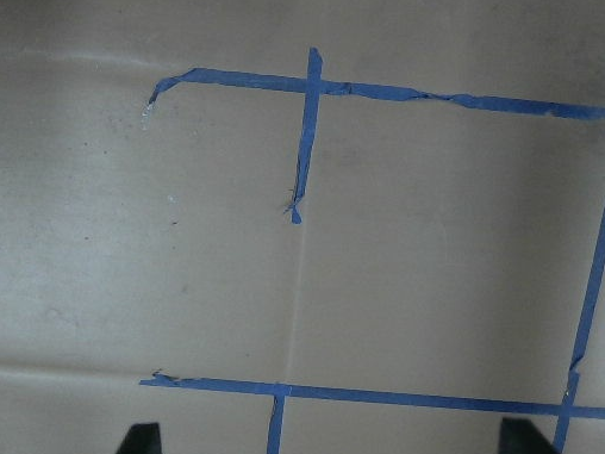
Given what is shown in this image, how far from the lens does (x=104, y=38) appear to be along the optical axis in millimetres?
391

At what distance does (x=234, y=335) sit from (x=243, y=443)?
0.320 feet

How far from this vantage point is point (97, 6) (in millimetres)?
386

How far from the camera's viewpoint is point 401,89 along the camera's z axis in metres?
0.410

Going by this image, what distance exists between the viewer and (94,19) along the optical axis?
38.8cm

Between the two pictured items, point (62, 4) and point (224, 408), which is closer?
point (62, 4)

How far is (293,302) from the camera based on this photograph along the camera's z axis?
0.439 meters

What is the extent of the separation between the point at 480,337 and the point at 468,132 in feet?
0.542

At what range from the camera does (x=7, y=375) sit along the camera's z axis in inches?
17.27

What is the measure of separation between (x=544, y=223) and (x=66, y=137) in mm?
369

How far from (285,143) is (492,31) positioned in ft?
0.555

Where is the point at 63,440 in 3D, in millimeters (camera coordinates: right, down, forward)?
(-199, 178, 453)

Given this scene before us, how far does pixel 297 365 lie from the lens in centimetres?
45.0

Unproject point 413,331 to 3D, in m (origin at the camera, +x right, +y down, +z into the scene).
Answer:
(0.090, 0.085, 0.449)

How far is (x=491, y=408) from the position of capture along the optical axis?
18.39 inches

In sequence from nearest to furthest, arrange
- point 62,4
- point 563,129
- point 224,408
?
point 62,4
point 563,129
point 224,408

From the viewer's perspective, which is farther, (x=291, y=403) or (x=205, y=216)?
(x=291, y=403)

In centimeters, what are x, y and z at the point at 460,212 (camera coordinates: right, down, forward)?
(12.1, -1.1, 43.1)

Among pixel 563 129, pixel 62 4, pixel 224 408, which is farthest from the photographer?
pixel 224 408

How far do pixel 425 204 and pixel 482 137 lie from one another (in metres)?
0.065

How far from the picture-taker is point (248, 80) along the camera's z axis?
402 mm

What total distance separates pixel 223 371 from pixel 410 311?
0.159 metres

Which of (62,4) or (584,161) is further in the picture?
(584,161)
